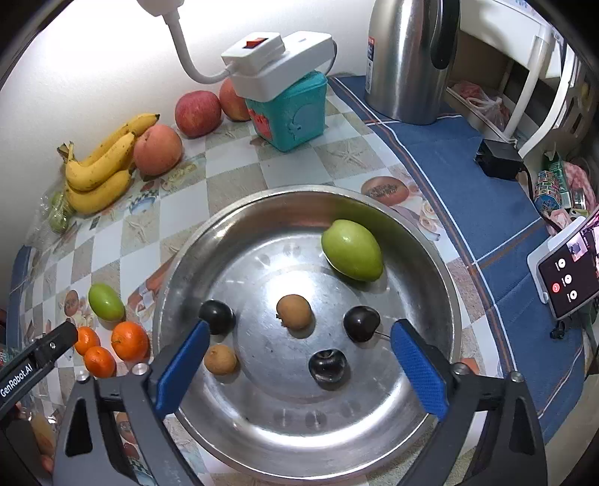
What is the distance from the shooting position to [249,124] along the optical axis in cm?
28.5

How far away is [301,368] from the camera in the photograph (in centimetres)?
16.2

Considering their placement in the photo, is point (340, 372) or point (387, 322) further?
point (387, 322)

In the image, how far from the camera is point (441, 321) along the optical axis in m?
0.141

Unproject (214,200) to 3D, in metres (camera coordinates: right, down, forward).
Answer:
(-0.090, -0.061, 0.230)

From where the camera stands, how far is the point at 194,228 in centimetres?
22.0

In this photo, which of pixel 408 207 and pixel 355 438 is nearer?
pixel 355 438

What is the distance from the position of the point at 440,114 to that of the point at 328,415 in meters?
0.435

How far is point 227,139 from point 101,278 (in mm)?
250

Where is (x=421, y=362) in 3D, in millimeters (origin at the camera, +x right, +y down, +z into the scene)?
(49, 42, 75)

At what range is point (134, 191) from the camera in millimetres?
261

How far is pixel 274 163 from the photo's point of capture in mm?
244

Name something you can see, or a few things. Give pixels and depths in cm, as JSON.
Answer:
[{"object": "brown longan", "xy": [294, 311], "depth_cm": 16.0}, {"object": "green fruit", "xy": [352, 249], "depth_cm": 15.9}, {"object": "dark cherry", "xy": [328, 368], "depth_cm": 14.0}, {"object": "steel bowl", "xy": [431, 262], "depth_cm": 15.2}]

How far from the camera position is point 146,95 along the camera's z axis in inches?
9.76

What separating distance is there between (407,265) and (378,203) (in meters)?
0.055

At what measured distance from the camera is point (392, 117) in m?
0.268

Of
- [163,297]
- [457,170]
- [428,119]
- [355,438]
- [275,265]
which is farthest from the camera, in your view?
[428,119]

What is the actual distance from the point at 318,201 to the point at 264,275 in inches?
3.06
